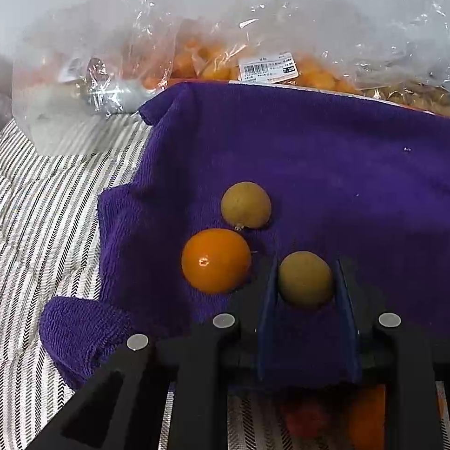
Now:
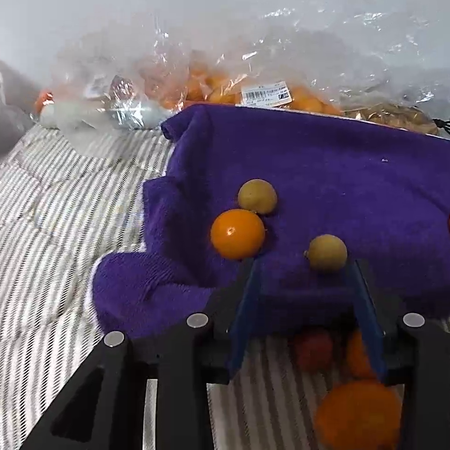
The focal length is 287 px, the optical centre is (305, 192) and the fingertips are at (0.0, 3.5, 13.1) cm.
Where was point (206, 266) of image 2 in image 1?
[178, 300]
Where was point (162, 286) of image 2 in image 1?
[111, 347]
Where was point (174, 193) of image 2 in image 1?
[135, 207]
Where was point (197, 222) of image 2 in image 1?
[171, 238]
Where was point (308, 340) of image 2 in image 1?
[302, 407]
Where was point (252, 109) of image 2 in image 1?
[249, 87]
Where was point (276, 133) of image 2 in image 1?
[277, 117]
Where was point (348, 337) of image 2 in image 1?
[347, 403]
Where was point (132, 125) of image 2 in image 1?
[109, 110]
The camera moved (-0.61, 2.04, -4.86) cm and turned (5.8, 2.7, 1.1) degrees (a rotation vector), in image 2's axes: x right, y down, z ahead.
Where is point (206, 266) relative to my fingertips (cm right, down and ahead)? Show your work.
In image 1: (178, 300)
Lens distortion: too large to triangulate
Depth by eye ≈ 15.9 cm
Right of the camera ≈ -5.9 cm
Down from the camera ≈ 4.4 cm
Offset = (right, down, depth) - fingertips = (-5.9, 4.4, 15.9) - (0.0, 3.5, 13.1) = (-5.9, 0.9, 2.8) cm
Would the fingertips close on that exact spot? no
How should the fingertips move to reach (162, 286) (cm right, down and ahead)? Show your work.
In image 1: (111, 347)
Lens distortion: too large to triangulate
Depth by eye ≈ 11.1 cm
Right of the camera ≈ -6.3 cm
Down from the camera ≈ 4.2 cm
Offset = (right, down, depth) - fingertips = (-6.3, 4.2, 11.1) - (0.0, 3.5, 13.1) = (-6.3, 0.7, -2.0) cm
Would the fingertips close on that exact spot? no
